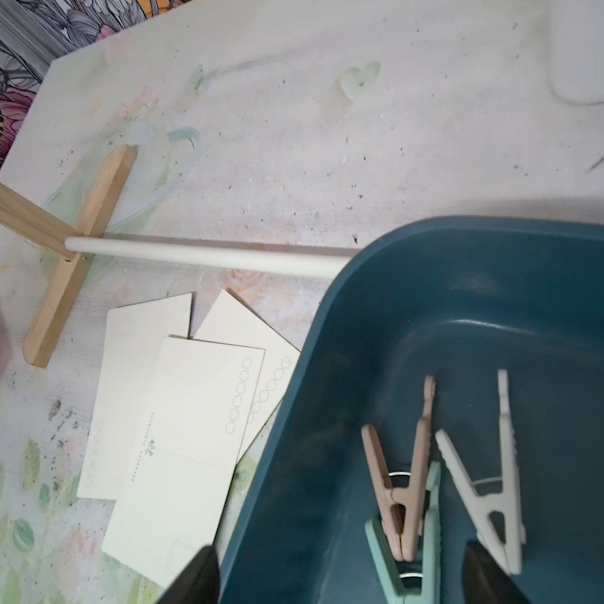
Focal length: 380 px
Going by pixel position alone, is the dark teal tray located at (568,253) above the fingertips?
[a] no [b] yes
b
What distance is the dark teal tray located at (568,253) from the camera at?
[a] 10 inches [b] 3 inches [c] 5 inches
c
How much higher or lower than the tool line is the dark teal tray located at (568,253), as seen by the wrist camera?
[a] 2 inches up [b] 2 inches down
a
